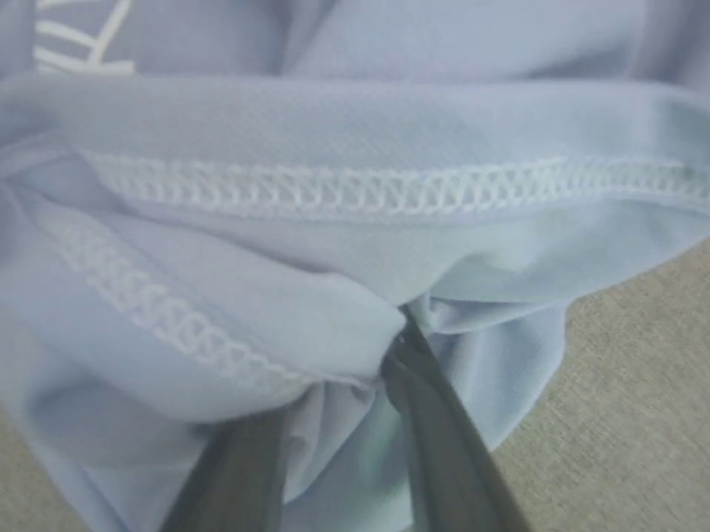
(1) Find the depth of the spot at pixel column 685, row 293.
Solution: 0.125 m.
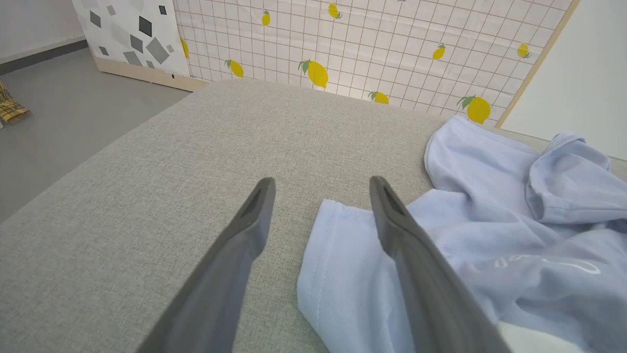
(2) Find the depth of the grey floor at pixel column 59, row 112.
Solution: 0.903 m.
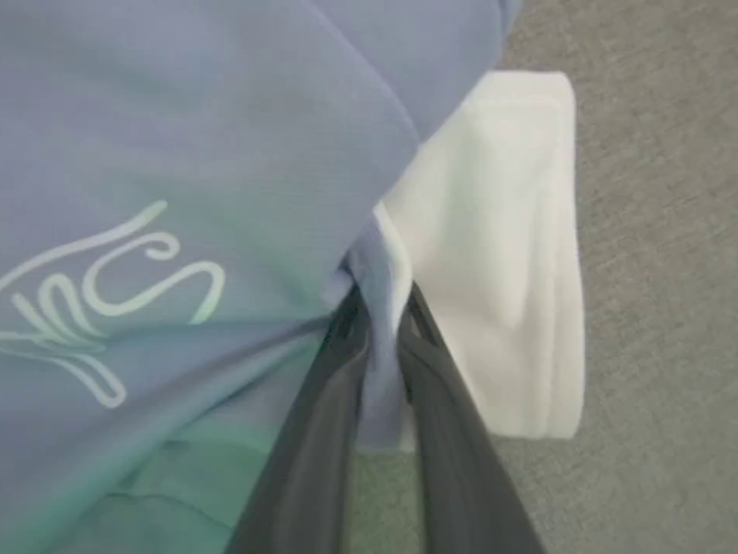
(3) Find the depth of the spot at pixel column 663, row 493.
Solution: 0.115 m.
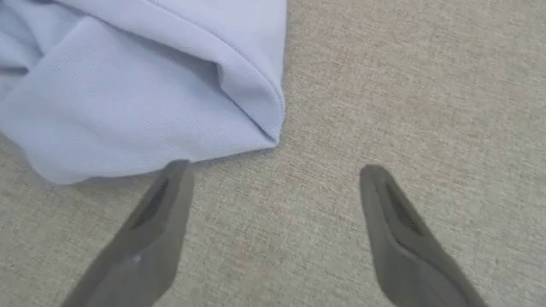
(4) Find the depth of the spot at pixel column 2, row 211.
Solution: 0.184 m.
